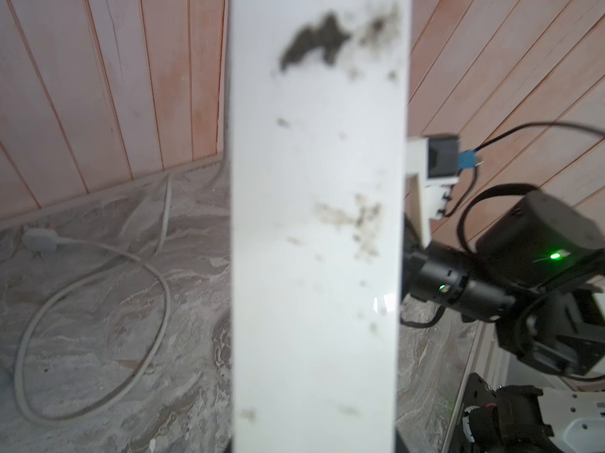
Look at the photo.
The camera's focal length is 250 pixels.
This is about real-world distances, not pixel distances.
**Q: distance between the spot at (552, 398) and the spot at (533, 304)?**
Around 26.9 centimeters.

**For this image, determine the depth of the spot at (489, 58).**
Around 47.4 centimeters.

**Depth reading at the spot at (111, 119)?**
Around 43.5 centimeters.

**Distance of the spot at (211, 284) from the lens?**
Around 44.4 centimeters.

